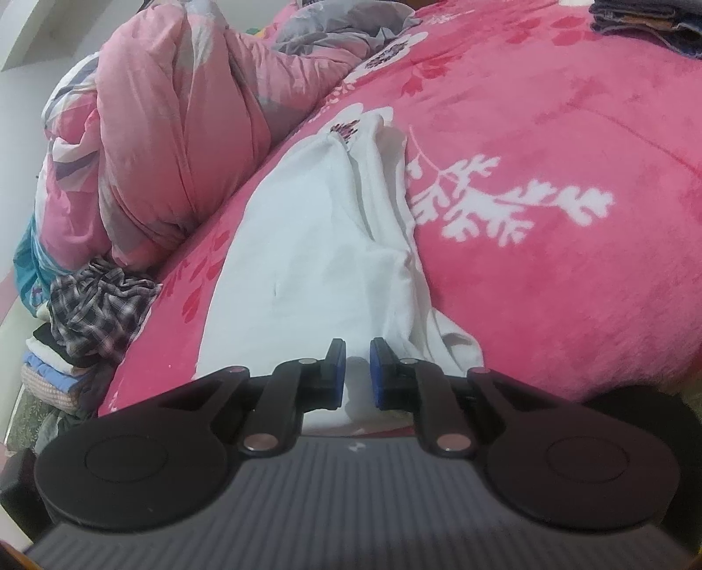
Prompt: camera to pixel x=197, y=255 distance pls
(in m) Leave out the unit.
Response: 0.568

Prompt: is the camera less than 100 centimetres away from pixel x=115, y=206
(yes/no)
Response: Yes.

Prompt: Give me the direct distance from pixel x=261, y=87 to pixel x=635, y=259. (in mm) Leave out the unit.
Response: 672

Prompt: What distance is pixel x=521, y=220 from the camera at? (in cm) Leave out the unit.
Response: 15.7

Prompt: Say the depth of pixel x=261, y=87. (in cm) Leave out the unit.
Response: 56.9

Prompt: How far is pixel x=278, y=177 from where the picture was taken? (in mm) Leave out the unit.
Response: 324

